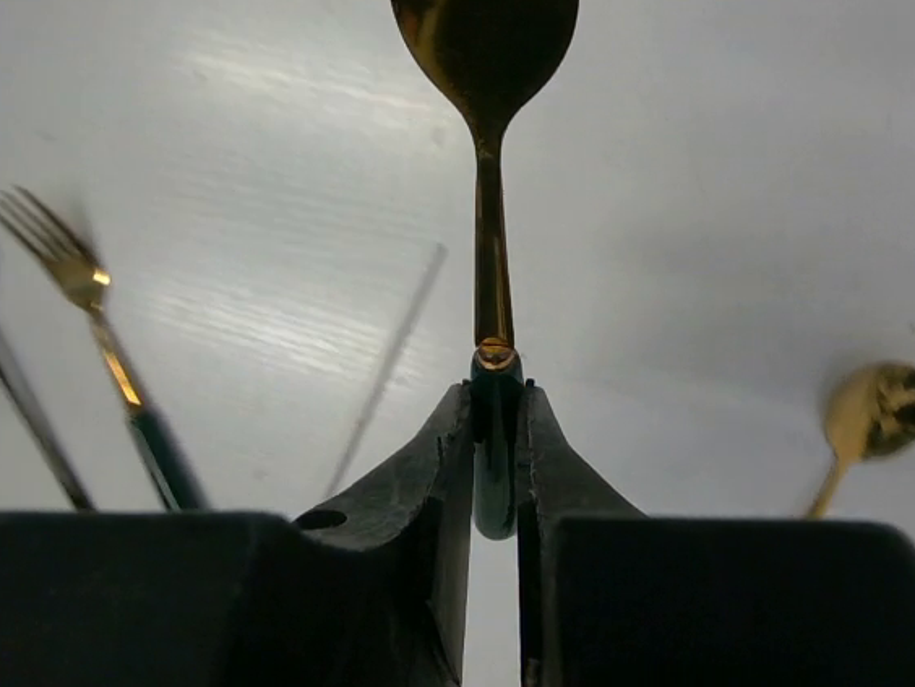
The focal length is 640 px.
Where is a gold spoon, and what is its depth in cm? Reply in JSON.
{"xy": [881, 411], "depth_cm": 26.0}
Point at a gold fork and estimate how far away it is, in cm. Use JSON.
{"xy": [33, 224], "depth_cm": 27.9}
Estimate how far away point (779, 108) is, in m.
0.252
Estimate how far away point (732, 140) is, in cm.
25.5
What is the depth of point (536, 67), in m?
0.118
